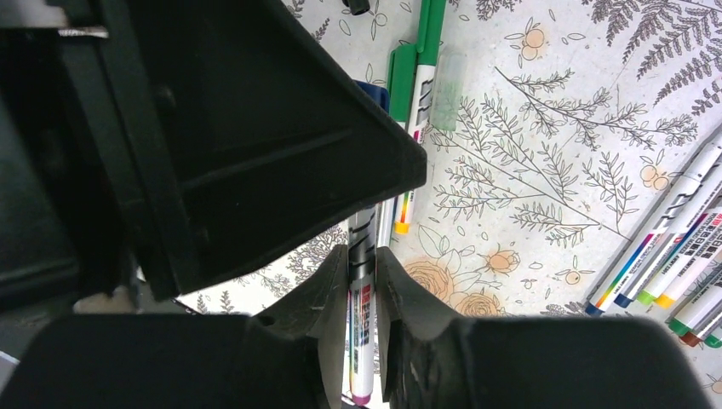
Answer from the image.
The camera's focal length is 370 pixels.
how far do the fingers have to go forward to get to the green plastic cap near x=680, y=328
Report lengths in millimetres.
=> 8 mm
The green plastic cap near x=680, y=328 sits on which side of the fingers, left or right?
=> right
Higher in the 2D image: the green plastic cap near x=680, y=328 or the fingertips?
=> the fingertips
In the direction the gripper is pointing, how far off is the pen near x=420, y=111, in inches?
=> 3.7 in
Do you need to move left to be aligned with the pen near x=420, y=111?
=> no
